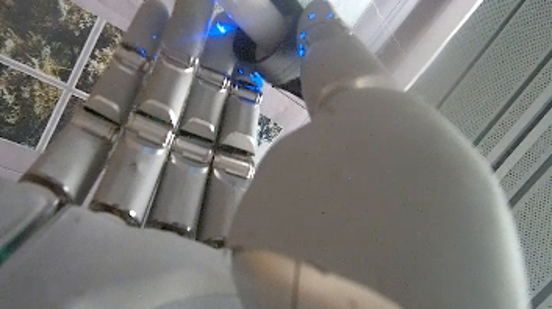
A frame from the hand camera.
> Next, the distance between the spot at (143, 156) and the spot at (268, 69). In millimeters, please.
approx. 62 millimeters
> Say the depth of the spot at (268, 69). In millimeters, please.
approx. 143 millimeters
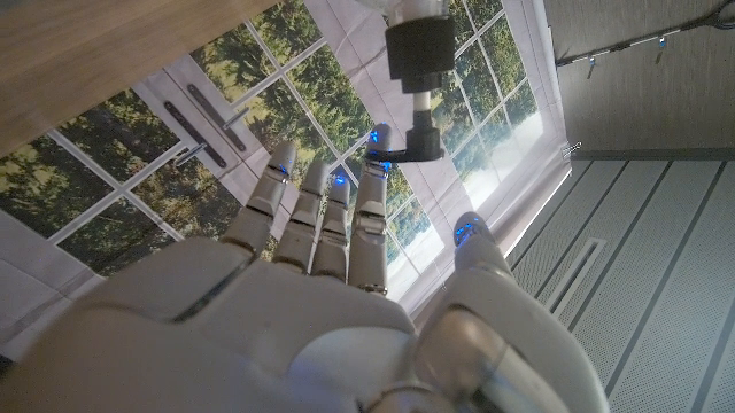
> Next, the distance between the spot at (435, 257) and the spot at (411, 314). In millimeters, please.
approx. 172 millimeters
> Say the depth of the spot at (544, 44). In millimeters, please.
approx. 799 millimeters
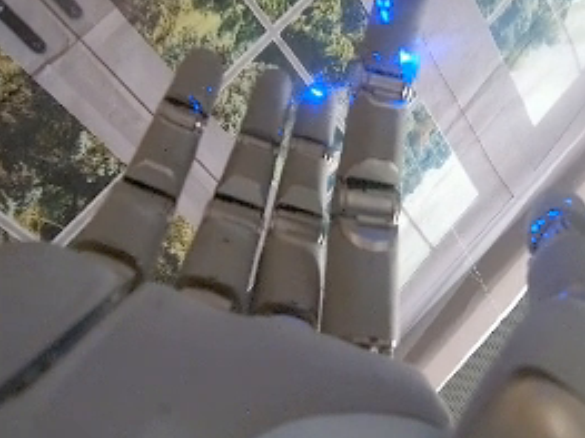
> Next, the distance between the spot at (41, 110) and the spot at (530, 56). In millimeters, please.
approx. 654 millimeters
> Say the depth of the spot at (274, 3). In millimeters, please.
approx. 568 millimeters
